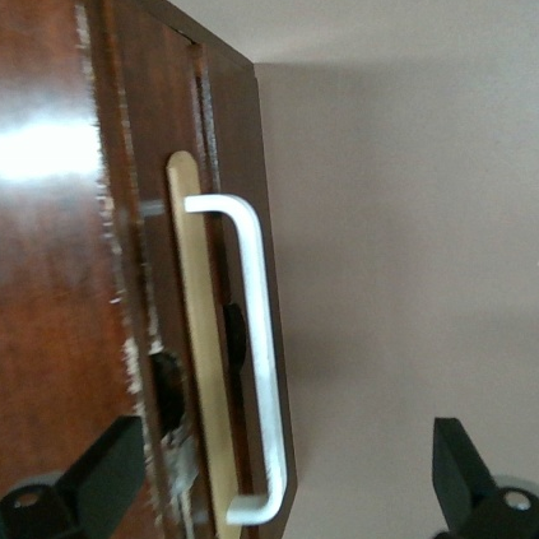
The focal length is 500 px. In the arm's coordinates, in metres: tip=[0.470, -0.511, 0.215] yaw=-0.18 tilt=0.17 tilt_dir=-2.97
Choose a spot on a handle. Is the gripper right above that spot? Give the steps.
Handle: at (247, 509)
Going straight down, the gripper lands at: (351, 294)
Offset right in the picture ≈ -0.037 m
Offset up in the picture ≈ -0.075 m
Picture right, in the arm's axes = (cos(yaw), sin(yaw)) = (cos(-0.18), sin(-0.18)) = (0.984, -0.179)
Picture up, in the arm's axes = (-sin(yaw), cos(yaw)) = (0.179, 0.984)
Move = offset right × picture right + offset up × picture up = -0.037 × (0.984, -0.179) + (-0.075) × (0.179, 0.984) = (-0.050, -0.067) m
New position = tip + move = (0.470, -0.511) + (-0.050, -0.067) = (0.420, -0.578) m
Distance to move = √((-0.050)² + (-0.067)²) = 0.084 m
Lined up (within 0.02 m)? 0.084 ≥ 0.02, so no
